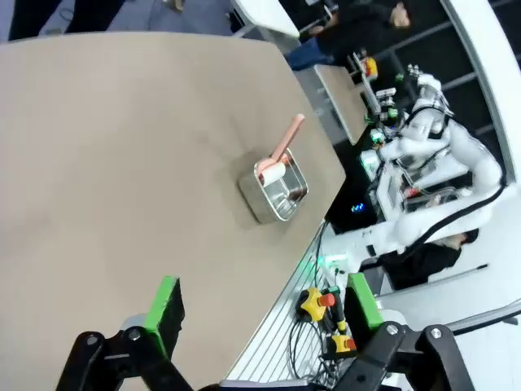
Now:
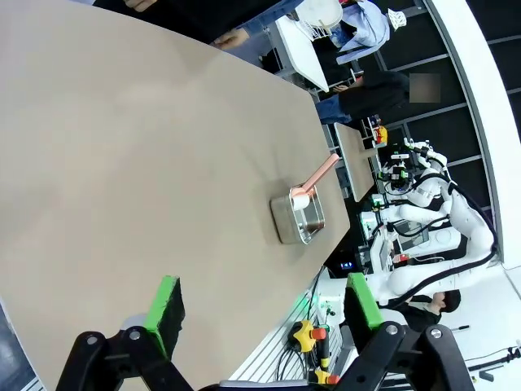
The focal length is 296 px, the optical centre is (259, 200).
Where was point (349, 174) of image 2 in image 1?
[340, 116]
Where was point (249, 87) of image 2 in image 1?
[192, 60]
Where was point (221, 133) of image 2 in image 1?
[161, 126]
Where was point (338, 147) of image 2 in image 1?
[323, 88]
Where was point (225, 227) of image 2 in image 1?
[183, 230]
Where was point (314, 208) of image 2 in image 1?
[294, 174]
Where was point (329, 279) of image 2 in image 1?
[334, 236]
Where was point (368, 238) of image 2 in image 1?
[372, 179]
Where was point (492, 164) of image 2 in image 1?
[489, 81]
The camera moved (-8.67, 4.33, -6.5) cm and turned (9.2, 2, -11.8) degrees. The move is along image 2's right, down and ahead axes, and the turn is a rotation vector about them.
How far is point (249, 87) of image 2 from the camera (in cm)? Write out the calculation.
Same point in image 1: (192, 60)
Lens distortion: too large to triangulate
Estimated depth ~ 69.7 cm
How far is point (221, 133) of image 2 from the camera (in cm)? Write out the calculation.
Same point in image 1: (161, 126)
Lens distortion: too large to triangulate
Estimated depth ~ 54.1 cm
